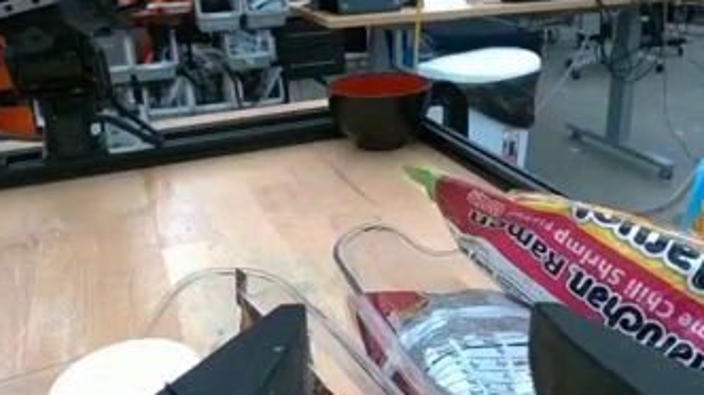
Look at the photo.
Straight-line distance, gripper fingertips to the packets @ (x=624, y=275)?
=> 12.4 cm
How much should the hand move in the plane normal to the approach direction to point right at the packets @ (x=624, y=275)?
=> 7.3 cm right and 3.6 cm down
